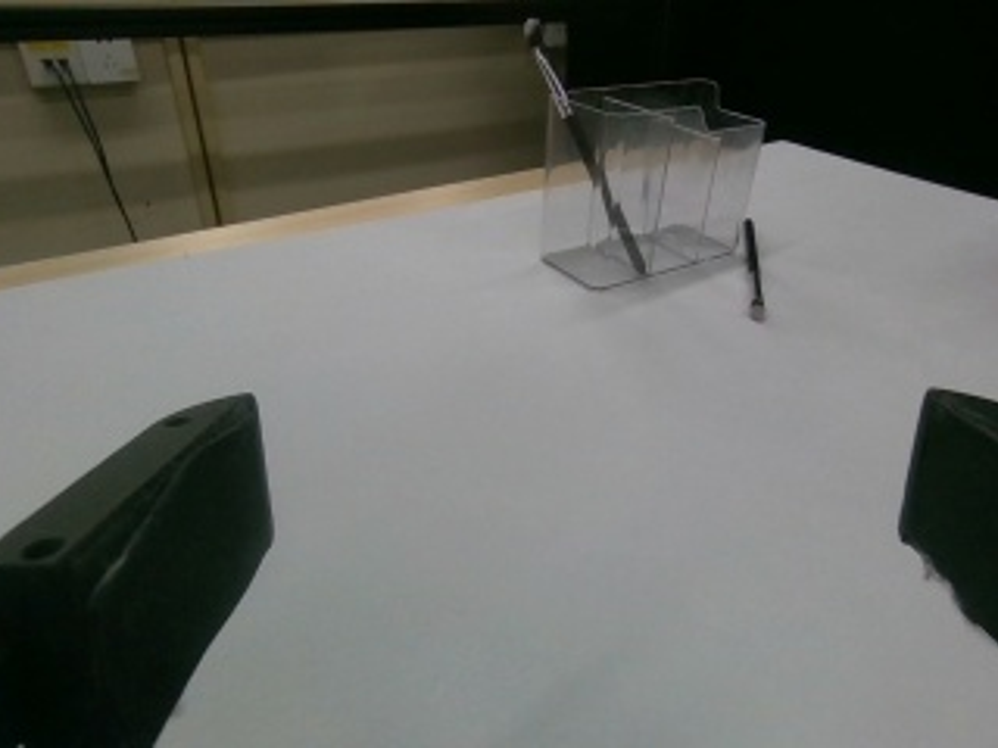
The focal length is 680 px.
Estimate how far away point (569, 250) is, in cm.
40.5
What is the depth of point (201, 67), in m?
1.306
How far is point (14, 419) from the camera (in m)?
0.277
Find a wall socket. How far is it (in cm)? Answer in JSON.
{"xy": [101, 57], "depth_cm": 119.4}
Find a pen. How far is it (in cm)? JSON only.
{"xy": [753, 313], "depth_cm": 38.2}
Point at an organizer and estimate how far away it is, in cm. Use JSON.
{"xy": [675, 148], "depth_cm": 37.5}
